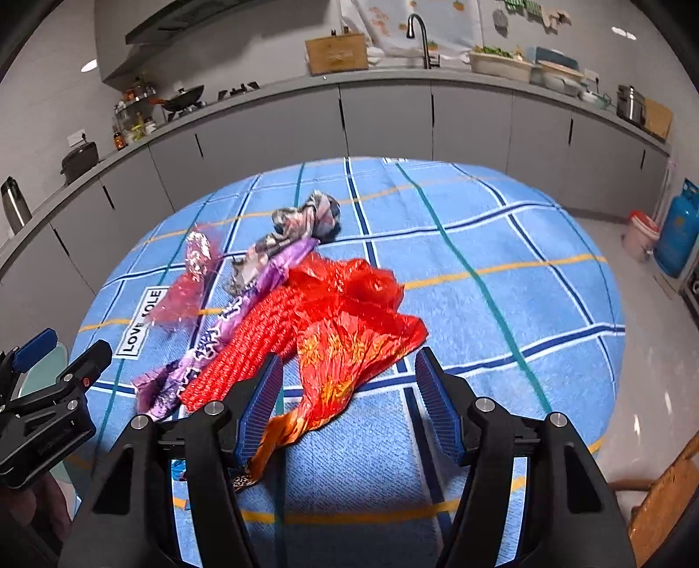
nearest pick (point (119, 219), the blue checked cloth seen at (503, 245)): the blue checked cloth seen at (503, 245)
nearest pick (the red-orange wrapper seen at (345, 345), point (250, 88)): the red-orange wrapper seen at (345, 345)
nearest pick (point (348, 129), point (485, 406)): point (485, 406)
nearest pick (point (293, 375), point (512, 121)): point (293, 375)
